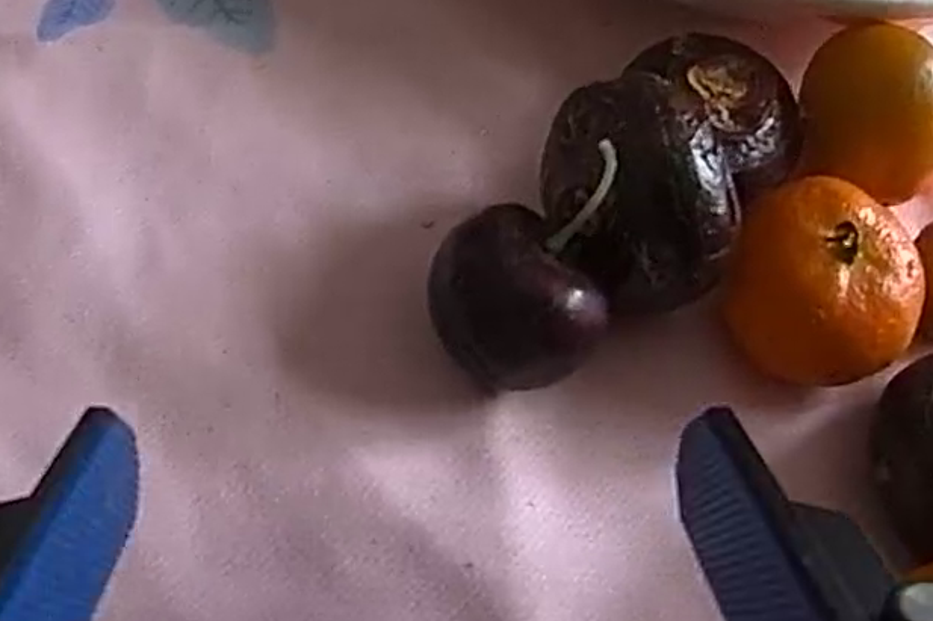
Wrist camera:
Along the camera's left-right direction, which way would the dark cherry at (517,312) have to move to get farther from the orange fruit at (827,277): left or right? Answer: left
Facing the camera, which way do I nudge the orange fruit at (827,277) so it gets nearer the dark cherry at (517,312), my left or right? Answer: right
